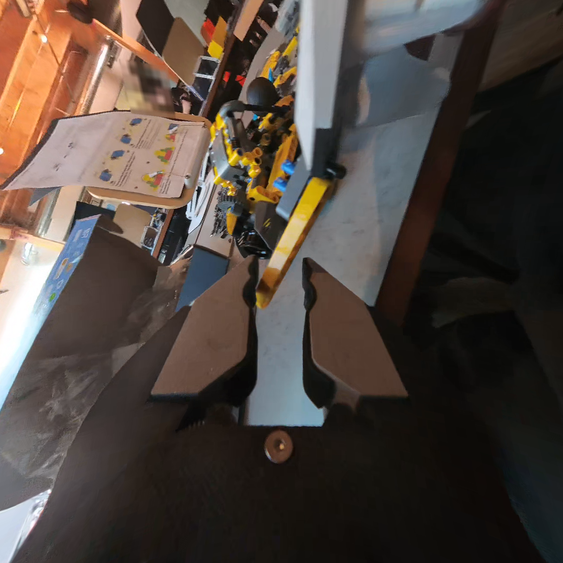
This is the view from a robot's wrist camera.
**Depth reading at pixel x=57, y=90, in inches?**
192.5 in

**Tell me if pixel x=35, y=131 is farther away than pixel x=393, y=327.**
Yes

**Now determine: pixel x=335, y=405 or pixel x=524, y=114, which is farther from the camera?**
Pixel x=524, y=114

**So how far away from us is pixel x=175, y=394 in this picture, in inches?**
2.5 in

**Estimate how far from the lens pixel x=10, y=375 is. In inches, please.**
9.1 in

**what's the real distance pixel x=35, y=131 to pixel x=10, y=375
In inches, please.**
284.7 in

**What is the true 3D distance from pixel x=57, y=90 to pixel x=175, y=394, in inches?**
306.3 in

